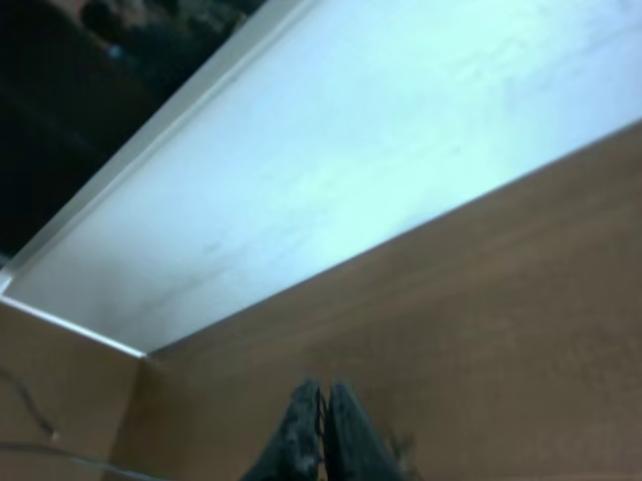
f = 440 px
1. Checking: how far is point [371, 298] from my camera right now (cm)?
70.1 cm
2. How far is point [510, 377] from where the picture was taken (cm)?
48.3 cm
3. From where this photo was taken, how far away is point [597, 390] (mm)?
418 mm
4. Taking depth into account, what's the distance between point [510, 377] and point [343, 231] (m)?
0.361 m
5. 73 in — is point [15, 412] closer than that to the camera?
yes
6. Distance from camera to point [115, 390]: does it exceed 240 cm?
no
